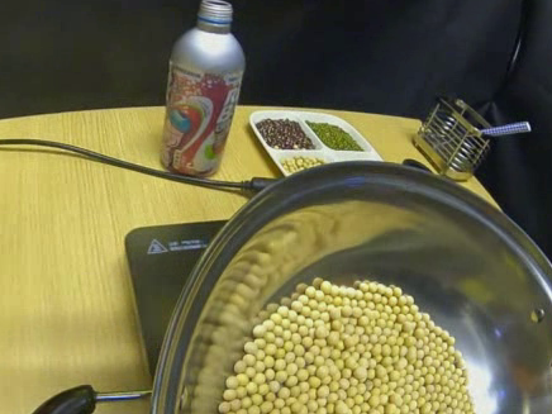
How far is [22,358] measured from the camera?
163 millimetres

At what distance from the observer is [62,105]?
1.387 ft

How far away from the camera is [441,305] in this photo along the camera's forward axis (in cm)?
24.0

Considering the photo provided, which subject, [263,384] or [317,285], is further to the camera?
[317,285]

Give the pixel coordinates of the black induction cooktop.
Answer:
(172,265)

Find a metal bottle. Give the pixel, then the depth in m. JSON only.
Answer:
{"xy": [204, 87], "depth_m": 0.263}

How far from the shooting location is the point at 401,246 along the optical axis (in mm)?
231

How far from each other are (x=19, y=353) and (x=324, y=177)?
0.599ft

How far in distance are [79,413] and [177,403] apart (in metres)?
0.03

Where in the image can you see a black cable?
[71,150]

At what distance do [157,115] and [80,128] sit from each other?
74mm

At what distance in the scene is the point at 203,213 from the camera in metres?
0.29

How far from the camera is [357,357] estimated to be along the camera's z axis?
0.652ft

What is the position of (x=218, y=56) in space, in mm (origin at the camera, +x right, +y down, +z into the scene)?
(-29, -112, 250)

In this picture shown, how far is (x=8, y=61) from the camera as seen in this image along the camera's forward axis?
354 millimetres

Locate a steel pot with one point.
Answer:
(501, 252)

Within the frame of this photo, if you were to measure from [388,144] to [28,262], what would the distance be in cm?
39.6

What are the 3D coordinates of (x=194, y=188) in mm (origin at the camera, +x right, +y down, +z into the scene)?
(-61, -16, 302)

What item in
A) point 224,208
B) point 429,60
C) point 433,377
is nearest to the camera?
point 433,377

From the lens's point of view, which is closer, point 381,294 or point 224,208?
point 381,294

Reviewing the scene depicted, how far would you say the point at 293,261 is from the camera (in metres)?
0.20
